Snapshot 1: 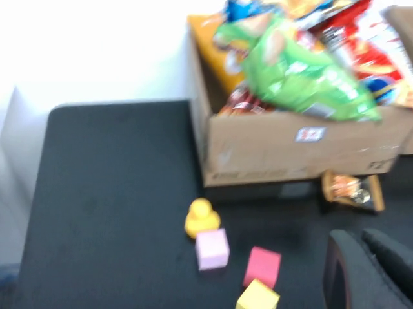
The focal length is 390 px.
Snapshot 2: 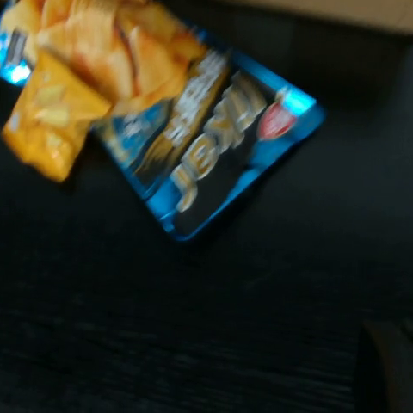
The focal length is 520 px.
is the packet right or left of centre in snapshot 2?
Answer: Left
